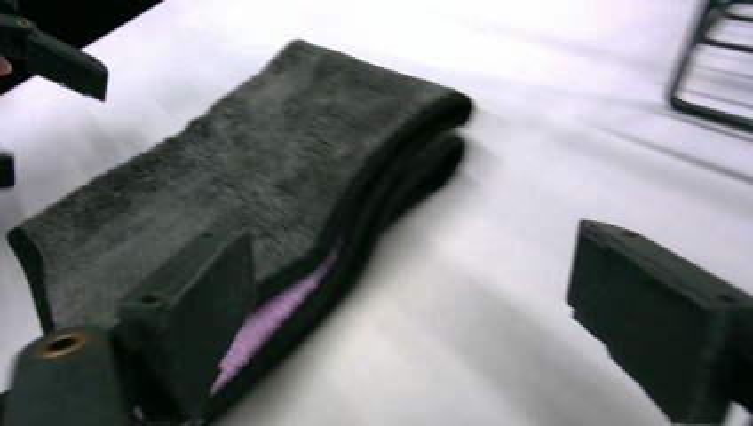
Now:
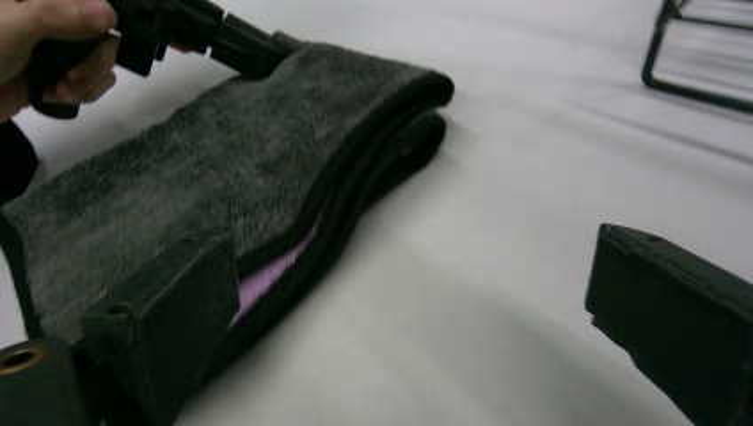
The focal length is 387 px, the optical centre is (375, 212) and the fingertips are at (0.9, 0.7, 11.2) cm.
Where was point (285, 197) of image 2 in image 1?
[304, 219]
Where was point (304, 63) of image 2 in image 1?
[320, 76]
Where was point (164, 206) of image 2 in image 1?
[181, 225]
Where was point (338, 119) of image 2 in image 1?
[357, 139]
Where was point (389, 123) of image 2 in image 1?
[409, 144]
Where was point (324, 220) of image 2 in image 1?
[345, 245]
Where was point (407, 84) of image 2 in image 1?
[428, 104]
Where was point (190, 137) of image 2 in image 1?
[206, 152]
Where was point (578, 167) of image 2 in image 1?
[600, 192]
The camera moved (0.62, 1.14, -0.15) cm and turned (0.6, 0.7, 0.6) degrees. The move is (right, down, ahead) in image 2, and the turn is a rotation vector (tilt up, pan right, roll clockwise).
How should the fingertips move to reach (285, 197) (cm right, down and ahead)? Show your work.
Match in image 1: (304, 219)
Lens distortion: small
With the camera's turn undone = (304, 219) rotated by (-0.6, -0.7, -0.6) degrees = (299, 224)
Parallax in y = 224 - 197 = 27 px
Pixels from centre = 224 - 212 = 12 px
Depth = (focal length * move down - pixels from centre * move ahead) / parallax = (387 * 1.14 - 12 * (-0.15)) / 27 = (441.18 - (-1.8)) / 27 = 442.98 / 27 = 16.4 cm
Right of the camera = (x - centre x) * depth / focal length = (285 - 375) * 16.4 / 387 = -3.8 cm
Down from the camera = (y - centre y) * depth / focal length = (197 - 212) * 16.4 / 387 = -0.6 cm
From the fingertips = (right, down, depth) - fingertips = (-3.8, -0.6, 16.4) - (0.9, 0.7, 11.2) = (-4.7, -1.3, 5.2) cm
Between the fingers? no
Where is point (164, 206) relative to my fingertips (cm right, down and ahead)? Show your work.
Match in image 1: (181, 225)
Lens distortion: small
With the camera's turn undone = (181, 225) rotated by (-0.6, -0.7, -0.6) degrees = (175, 231)
Parallax in y = 231 - 206 = 25 px
Pixels from centre = 231 - 212 = 19 px
Depth = (focal length * move down - pixels from centre * move ahead) / parallax = (387 * 1.14 - 19 * (-0.15)) / 25 = (441.18 - (-2.85)) / 25 = 444.03 / 25 = 17.8 cm
Right of the camera = (x - centre x) * depth / focal length = (164 - 375) * 17.8 / 387 = -9.7 cm
Down from the camera = (y - centre y) * depth / focal length = (206 - 212) * 17.8 / 387 = -0.3 cm
From the fingertips = (right, down, depth) - fingertips = (-9.7, -0.3, 17.8) - (0.9, 0.7, 11.2) = (-10.6, -1.0, 6.6) cm
Between the fingers? no
